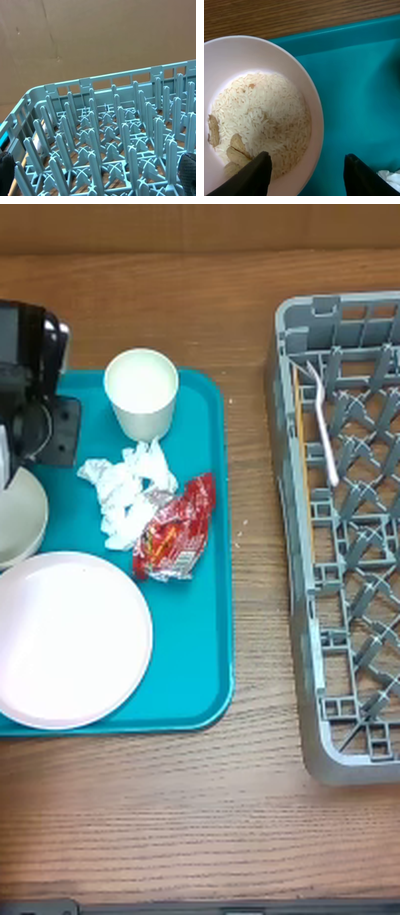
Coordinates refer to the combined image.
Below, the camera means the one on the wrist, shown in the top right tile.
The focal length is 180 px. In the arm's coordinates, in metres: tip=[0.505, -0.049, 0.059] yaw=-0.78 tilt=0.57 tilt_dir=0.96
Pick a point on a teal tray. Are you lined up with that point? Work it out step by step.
Teal tray: at (367, 71)
Spot straight below the gripper: (311, 149)
Error right in the picture ≈ 0.046 m
Error up in the picture ≈ 0.063 m
Picture right, in the arm's axes = (cos(yaw), sin(yaw)) = (cos(-0.78), sin(-0.78)) = (0.711, -0.703)
Picture up, in the arm's axes = (-sin(yaw), cos(yaw)) = (0.703, 0.711)
Move = error right × picture right + error up × picture up = 0.046 × (0.711, -0.703) + 0.063 × (0.703, 0.711) = (0.077, 0.012) m
Target = tip + move = (0.505, -0.049) + (0.077, 0.012) = (0.582, -0.037) m
Distance to move = √(0.077² + 0.012²) = 0.078 m
Lined up (within 0.02 m)? 0.078 ≥ 0.02, so no
